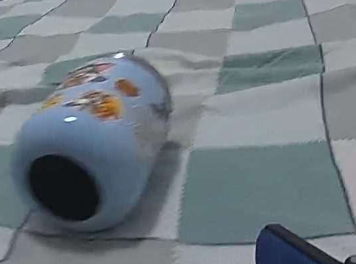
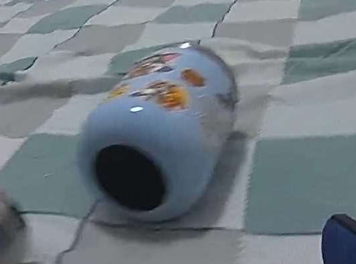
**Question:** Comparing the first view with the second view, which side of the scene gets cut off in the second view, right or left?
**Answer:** right

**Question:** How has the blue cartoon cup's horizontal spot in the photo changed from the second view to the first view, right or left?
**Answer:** left

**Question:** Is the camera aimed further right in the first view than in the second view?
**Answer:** yes

